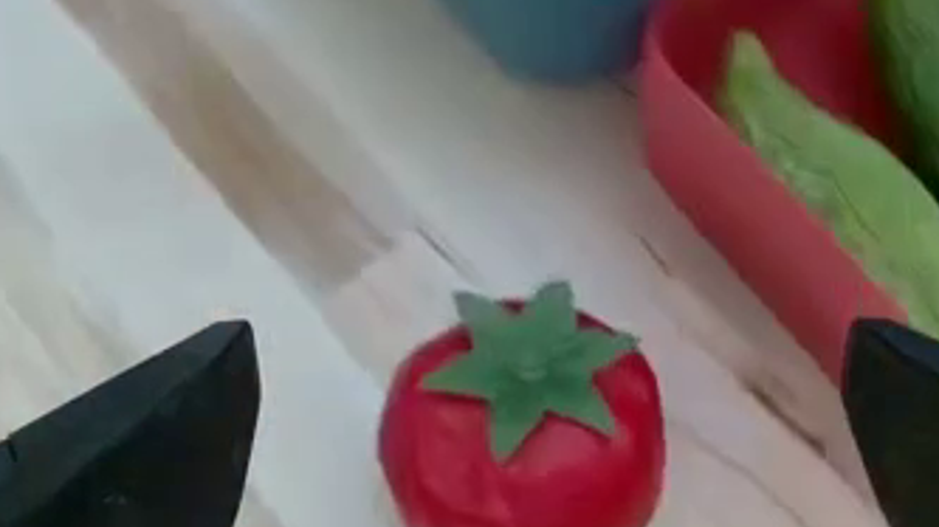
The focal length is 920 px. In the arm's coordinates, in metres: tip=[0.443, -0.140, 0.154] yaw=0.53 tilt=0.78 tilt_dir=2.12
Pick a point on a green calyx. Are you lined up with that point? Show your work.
Green calyx: at (534, 359)
Spot straight below the gripper: (527, 470)
Offset right in the picture ≈ 0.002 m
Offset up in the picture ≈ 0.025 m
Picture right, in the arm's axes = (cos(yaw), sin(yaw)) = (cos(0.53), sin(0.53)) = (0.863, 0.506)
Picture up, in the arm's axes = (-sin(yaw), cos(yaw)) = (-0.506, 0.863)
Move = offset right · picture right + offset up · picture up = 0.002 · (0.863, 0.506) + 0.025 · (-0.506, 0.863) = (-0.011, 0.023) m
New position = tip + move = (0.443, -0.140) + (-0.011, 0.023) = (0.432, -0.117) m
Length of the move = √((-0.011)² + 0.023²) = 0.025 m
Lined up (within 0.02 m)? 0.025 ≥ 0.02, so no
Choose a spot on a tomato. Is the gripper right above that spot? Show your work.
Tomato: at (523, 415)
Spot straight below the gripper: (527, 470)
Offset right in the picture ≈ -0.001 m
Offset up in the picture ≈ 0.011 m
Picture right, in the arm's axes = (cos(yaw), sin(yaw)) = (cos(0.53), sin(0.53)) = (0.863, 0.506)
Picture up, in the arm's axes = (-sin(yaw), cos(yaw)) = (-0.506, 0.863)
Move = offset right · picture right + offset up · picture up = -0.001 · (0.863, 0.506) + 0.011 · (-0.506, 0.863) = (-0.006, 0.009) m
New position = tip + move = (0.443, -0.140) + (-0.006, 0.009) = (0.437, -0.131) m
Length of the move = √((-0.006)² + 0.009²) = 0.011 m
Lined up (within 0.02 m)? 0.011 < 0.02, so yes
